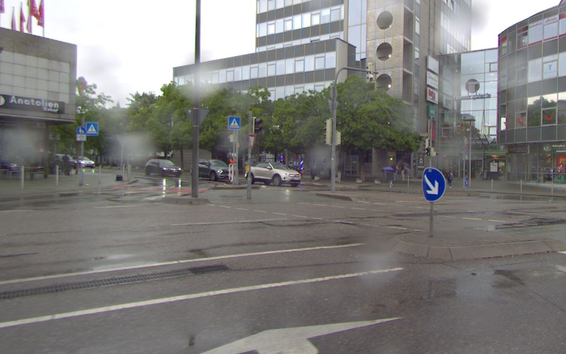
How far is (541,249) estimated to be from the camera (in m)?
7.31

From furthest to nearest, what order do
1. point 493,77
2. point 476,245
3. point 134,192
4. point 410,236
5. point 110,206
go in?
point 493,77 → point 134,192 → point 110,206 → point 410,236 → point 476,245

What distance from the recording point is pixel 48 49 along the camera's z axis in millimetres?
25523

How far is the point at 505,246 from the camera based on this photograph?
7.08 metres

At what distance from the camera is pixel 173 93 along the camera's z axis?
195ft

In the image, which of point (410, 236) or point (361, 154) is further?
point (361, 154)

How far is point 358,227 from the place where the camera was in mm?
9530

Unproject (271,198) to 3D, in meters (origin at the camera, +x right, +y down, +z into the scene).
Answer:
(-0.38, 0.73, 15.22)

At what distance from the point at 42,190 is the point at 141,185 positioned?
4.65 metres

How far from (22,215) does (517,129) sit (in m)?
44.0

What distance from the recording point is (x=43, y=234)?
786 cm

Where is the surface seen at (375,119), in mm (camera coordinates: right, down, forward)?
(9163, -5461, 40952)

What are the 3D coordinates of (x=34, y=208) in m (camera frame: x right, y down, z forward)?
(-6.32, 0.76, 11.15)

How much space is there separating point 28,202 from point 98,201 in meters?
1.72

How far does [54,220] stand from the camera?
30.7 ft

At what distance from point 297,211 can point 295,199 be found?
3.13 m

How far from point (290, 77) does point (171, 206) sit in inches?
1818

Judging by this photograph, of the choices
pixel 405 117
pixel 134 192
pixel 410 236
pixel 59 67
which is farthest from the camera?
pixel 405 117

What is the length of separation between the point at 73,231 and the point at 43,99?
67.9 ft

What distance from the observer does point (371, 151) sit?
51601 mm

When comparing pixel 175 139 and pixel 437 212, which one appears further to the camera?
pixel 175 139

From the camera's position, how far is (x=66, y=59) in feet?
86.5

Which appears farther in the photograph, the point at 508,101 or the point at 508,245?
the point at 508,101
